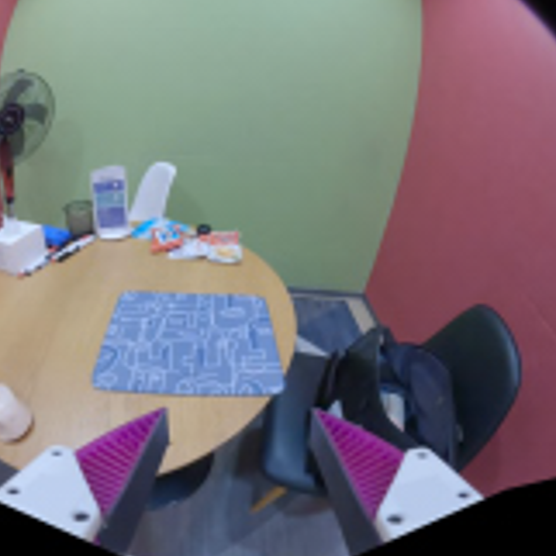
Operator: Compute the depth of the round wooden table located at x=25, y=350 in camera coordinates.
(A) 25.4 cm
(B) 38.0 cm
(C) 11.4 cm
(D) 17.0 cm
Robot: (B) 38.0 cm
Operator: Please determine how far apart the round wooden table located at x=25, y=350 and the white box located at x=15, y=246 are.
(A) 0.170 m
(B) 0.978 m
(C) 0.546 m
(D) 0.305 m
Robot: (D) 0.305 m
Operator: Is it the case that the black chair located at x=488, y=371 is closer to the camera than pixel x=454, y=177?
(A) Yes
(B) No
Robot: (A) Yes
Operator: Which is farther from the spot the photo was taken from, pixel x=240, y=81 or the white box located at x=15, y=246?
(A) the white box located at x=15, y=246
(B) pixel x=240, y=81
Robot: (B) pixel x=240, y=81
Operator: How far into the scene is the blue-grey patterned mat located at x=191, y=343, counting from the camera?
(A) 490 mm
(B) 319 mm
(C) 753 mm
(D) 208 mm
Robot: (A) 490 mm
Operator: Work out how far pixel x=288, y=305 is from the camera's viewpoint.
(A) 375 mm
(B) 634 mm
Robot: (B) 634 mm
